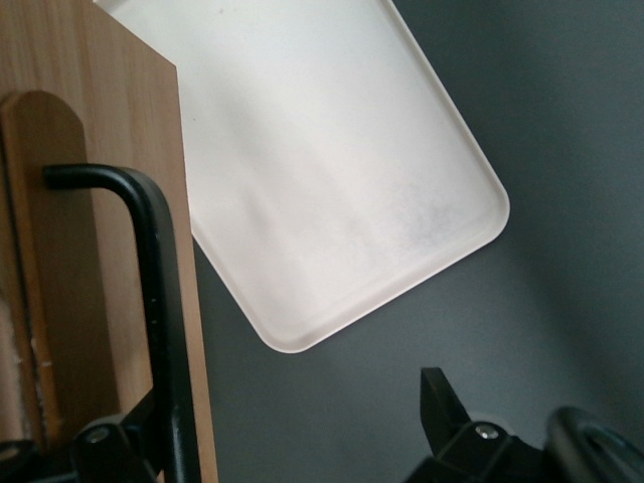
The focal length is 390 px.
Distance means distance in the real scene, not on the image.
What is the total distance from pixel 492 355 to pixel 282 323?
0.209 metres

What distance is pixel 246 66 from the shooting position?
1.178 ft

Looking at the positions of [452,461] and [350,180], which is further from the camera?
[350,180]

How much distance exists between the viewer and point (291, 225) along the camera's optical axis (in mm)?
375

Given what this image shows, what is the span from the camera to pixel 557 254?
0.360 metres

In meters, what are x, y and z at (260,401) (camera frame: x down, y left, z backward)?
(0.167, 0.070, -0.403)

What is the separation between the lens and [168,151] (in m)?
0.202

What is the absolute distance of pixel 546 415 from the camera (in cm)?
38.1

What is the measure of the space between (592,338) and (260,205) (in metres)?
0.343

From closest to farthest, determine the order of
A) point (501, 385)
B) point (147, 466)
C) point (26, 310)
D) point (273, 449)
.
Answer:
point (147, 466) < point (26, 310) < point (501, 385) < point (273, 449)

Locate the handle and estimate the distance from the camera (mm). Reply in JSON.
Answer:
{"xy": [161, 303], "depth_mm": 107}

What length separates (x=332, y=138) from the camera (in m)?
0.362

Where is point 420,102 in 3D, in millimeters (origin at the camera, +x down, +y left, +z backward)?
(-127, -85, -351)

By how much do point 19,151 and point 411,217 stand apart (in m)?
0.308

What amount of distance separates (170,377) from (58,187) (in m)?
0.065

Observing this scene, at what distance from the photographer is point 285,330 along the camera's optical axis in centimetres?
38.8

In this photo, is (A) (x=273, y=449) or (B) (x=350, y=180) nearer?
(B) (x=350, y=180)

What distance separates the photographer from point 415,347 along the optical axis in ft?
1.255
